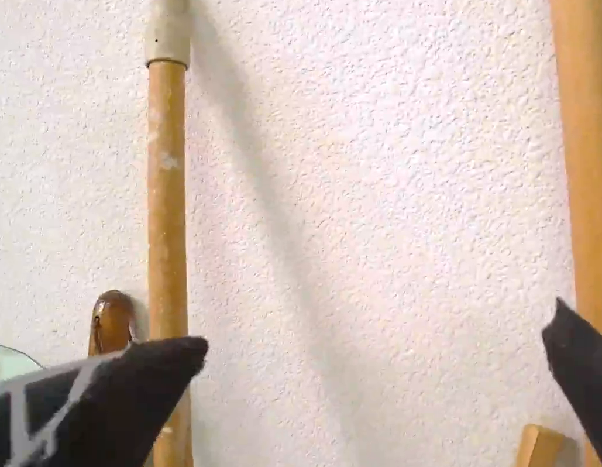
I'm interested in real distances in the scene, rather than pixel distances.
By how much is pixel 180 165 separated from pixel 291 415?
0.222 m

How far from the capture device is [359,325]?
416 millimetres

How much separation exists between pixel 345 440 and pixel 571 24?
0.342 m

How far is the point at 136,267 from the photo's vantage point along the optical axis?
499 millimetres

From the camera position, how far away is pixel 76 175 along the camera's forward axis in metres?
0.503

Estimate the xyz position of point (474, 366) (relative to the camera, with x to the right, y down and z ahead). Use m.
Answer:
(0.118, 0.093, 0.384)

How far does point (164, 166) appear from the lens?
0.375 m

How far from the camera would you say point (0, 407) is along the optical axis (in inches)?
3.26

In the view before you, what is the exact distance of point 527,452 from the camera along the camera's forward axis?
358mm

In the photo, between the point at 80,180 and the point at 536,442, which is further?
the point at 80,180

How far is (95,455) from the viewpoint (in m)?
0.088

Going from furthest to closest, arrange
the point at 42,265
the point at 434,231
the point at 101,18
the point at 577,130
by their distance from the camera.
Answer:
the point at 42,265
the point at 101,18
the point at 434,231
the point at 577,130

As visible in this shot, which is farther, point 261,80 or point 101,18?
point 101,18

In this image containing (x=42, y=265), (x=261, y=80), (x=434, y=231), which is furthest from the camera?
(x=42, y=265)

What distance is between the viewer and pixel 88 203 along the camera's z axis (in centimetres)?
50.6

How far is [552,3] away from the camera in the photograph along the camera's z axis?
274 millimetres

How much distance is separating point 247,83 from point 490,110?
0.566ft

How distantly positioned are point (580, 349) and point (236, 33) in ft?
1.167

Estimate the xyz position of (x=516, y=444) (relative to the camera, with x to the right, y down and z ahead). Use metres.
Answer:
(0.149, 0.150, 0.385)

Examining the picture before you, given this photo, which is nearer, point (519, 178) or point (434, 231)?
point (519, 178)

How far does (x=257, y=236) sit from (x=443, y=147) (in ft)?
0.518

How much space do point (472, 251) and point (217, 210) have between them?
197mm

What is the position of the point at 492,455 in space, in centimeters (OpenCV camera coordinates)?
(13.5, 16.1, 39.6)
